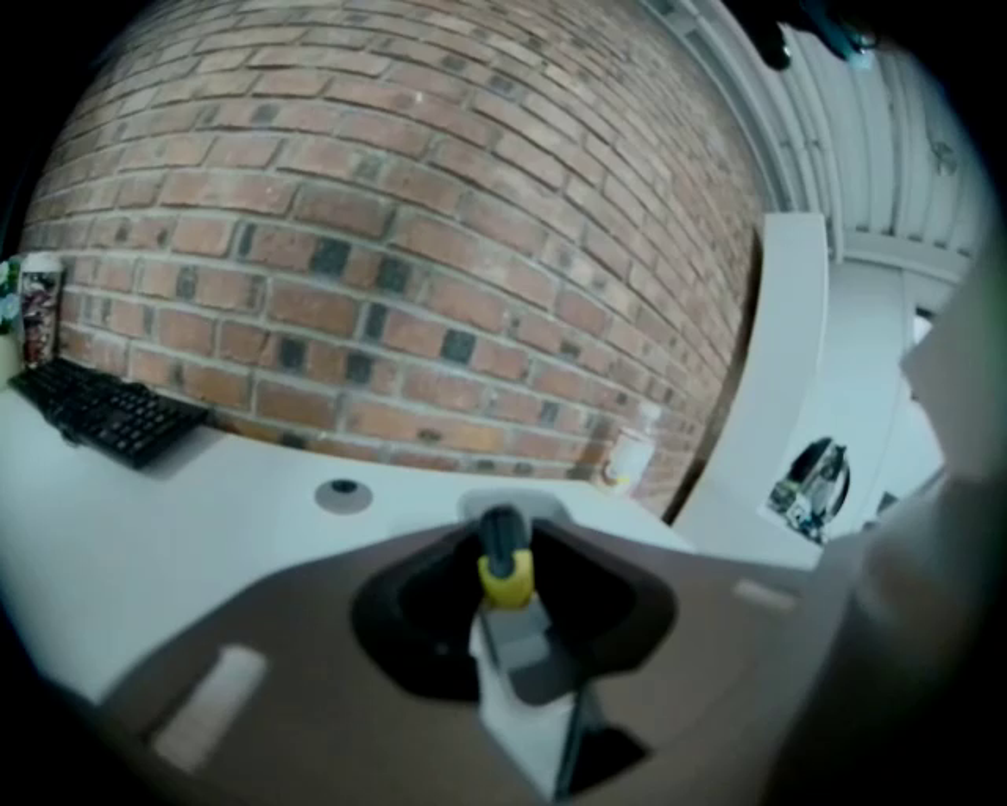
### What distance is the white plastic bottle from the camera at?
about 14.8 inches

